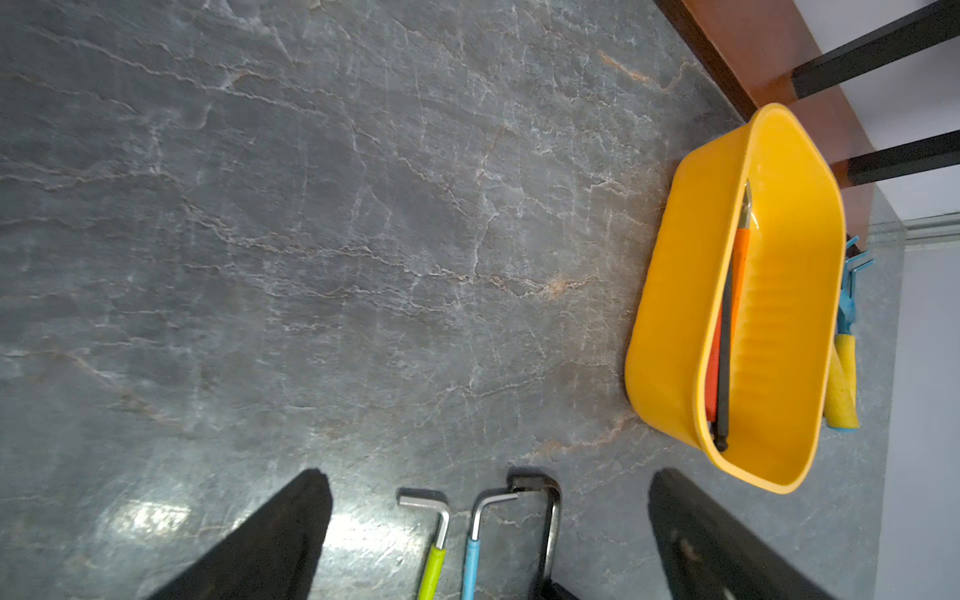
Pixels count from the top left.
**Does the yellow storage box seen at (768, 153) lie on the left-hand or right-hand side of the gripper?**
Right.

**Let me know the depth of the yellow storage box.**
27.4 cm.

**Which one, up or down in the camera frame, makes the tool point straight at the yellow storage box?**
Up.

